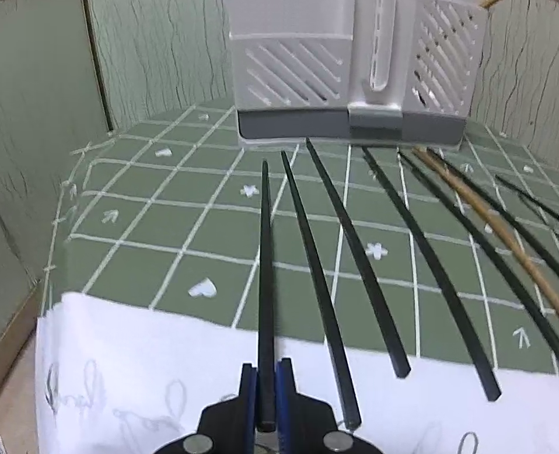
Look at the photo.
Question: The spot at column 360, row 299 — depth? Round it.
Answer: Maybe 8 inches.

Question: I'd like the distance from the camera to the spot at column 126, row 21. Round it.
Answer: Looks like 28 inches.

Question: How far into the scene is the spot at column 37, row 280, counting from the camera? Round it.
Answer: Looks like 27 inches.

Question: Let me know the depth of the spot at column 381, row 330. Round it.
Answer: 7 inches from the camera.

